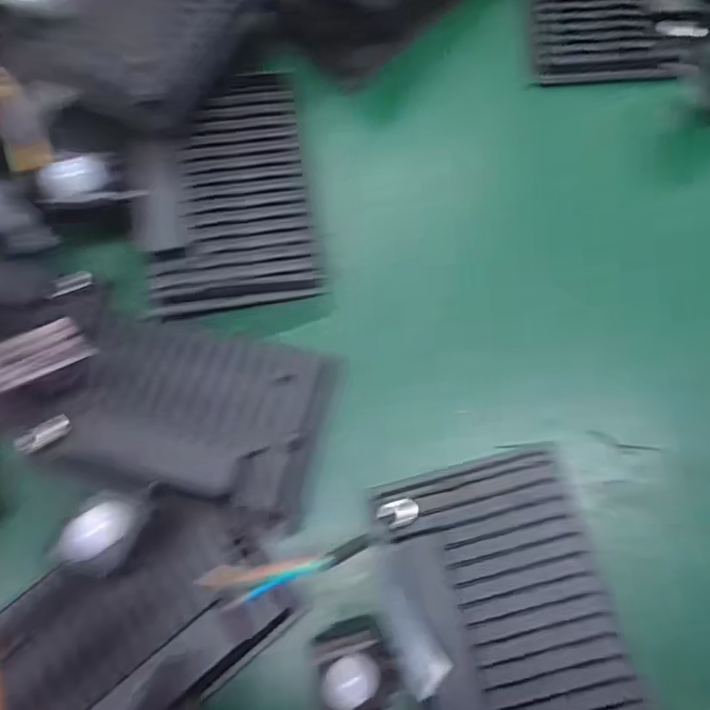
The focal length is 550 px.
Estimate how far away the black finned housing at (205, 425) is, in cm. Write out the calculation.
Endpoints: (58, 410), (305, 486)
Actual size ≈ 17.3 cm
Apparent size = √((305 - 58)² + (486 - 410)²) = 258 px
Depth = focal length × actual size / apparent size = 550 × 17.3 / 258 = 36.9 cm
